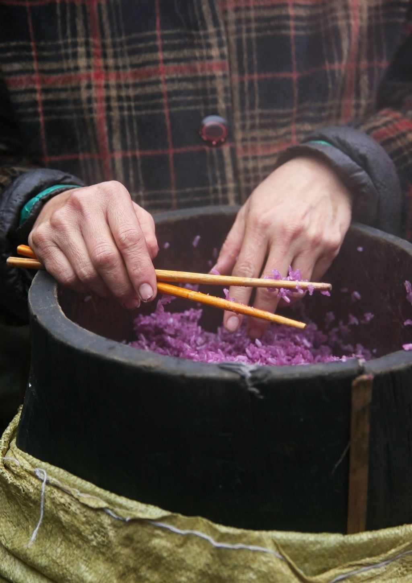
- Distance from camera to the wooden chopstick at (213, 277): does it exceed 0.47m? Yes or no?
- yes
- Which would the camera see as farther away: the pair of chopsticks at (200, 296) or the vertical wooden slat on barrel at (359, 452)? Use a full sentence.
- When the pair of chopsticks at (200, 296) and the vertical wooden slat on barrel at (359, 452) are compared by camera distance, the farther is the pair of chopsticks.
